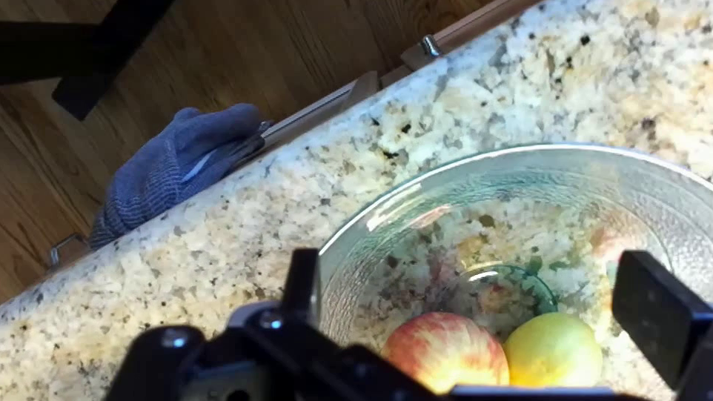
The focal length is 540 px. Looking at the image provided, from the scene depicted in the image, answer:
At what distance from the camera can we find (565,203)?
360 millimetres

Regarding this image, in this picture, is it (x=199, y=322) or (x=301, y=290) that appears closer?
(x=301, y=290)

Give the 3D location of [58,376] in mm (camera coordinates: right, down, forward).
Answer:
(-225, 133, 412)

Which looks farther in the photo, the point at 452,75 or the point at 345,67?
the point at 345,67

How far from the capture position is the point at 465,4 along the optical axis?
48.10 inches

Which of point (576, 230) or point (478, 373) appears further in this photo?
point (576, 230)

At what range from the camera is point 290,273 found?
14.2cm

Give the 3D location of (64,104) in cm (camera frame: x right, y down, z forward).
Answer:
(-65.5, -21.4, 125.1)

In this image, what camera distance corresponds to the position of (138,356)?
0.333ft

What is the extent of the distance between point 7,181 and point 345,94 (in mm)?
895

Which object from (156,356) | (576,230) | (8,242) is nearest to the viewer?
(156,356)

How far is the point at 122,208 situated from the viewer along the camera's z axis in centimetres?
48.9

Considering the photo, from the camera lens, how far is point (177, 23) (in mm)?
1248

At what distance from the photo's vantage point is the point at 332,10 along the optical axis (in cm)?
123.5

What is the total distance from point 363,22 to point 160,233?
971 mm

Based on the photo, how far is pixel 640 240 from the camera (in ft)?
1.189

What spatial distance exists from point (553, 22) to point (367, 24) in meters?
0.957

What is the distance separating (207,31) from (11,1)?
428mm

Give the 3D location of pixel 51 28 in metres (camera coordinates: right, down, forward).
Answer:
(-0.520, -0.293, 0.956)

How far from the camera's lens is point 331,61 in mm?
1264

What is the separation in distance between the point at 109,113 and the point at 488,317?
118.1 centimetres

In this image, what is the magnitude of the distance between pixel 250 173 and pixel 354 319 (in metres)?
0.125

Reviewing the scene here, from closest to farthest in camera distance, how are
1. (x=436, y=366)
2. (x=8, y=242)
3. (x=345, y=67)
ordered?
(x=436, y=366), (x=345, y=67), (x=8, y=242)
